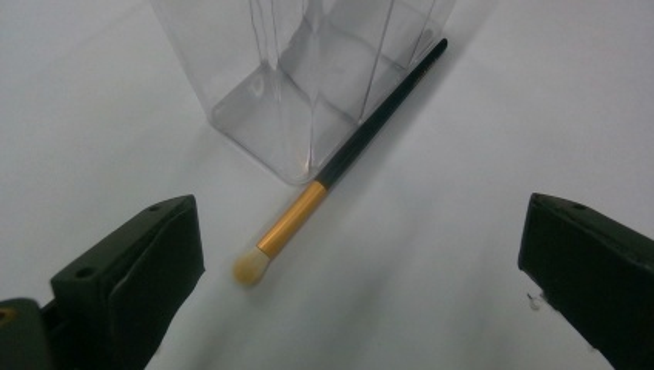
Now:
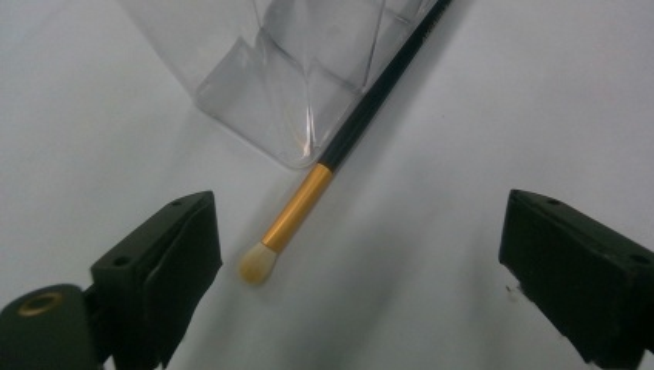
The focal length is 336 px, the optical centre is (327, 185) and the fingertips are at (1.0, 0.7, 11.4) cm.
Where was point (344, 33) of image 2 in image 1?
[346, 73]
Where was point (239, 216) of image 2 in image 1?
[237, 223]
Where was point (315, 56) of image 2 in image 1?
[320, 90]
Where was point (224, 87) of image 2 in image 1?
[237, 108]
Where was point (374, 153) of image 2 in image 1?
[365, 177]
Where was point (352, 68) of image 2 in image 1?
[350, 103]
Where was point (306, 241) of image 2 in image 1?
[298, 249]
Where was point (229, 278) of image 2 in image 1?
[222, 278]
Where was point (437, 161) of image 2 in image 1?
[422, 188]
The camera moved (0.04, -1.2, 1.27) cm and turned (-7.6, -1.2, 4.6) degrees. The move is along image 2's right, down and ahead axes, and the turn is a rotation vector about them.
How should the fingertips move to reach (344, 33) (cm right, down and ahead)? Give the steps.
Match in image 1: (346, 73)
Lens distortion: small
Without the rotation = (346, 73) rotated by (7.6, 1.2, -4.6) degrees = (343, 19)
Shift in y = 19 - 33 = -14 px
Pixels from centre = 19 - 185 = -166 px
Depth = (focal length * move down - pixels from centre * move ahead) / shift = (336 * (-1.2) - (-166) * 1.27) / (-14) = (-403.2 - (-210.82)) / (-14) = -192.38 / (-14) = 13.7 cm
Right of the camera = (x - centre x) * depth / focal length = (344 - 327) * 13.7 / 336 = 0.7 cm
Down from the camera = (y - centre y) * depth / focal length = (33 - 185) * 13.7 / 336 = -6.2 cm
Offset = (right, down, depth) - fingertips = (0.7, -6.2, 13.7) - (1.0, 0.7, 11.4) = (-0.3, -6.9, 2.3) cm
Between the fingers? no
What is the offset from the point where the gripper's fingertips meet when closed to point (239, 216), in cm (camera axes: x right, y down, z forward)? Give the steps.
Match in image 1: (237, 223)
Lens distortion: small
Without the rotation = (237, 223) rotated by (7.6, 1.2, -4.6) degrees = (247, 185)
Shift in y = 185 - 216 = -31 px
Pixels from centre = 185 - 185 = 0 px
Depth = (focal length * move down - pixels from centre * move ahead) / shift = (336 * (-1.2) - 0 * 1.27) / (-31) = (-403.2 - 0) / (-31) = -403.2 / (-31) = 13.0 cm
Right of the camera = (x - centre x) * depth / focal length = (239 - 327) * 13.0 / 336 = -3.4 cm
Down from the camera = (y - centre y) * depth / focal length = (216 - 185) * 13.0 / 336 = 1.2 cm
Offset = (right, down, depth) - fingertips = (-3.4, 1.2, 13.0) - (1.0, 0.7, 11.4) = (-4.4, 0.5, 1.6) cm
Between the fingers? maybe
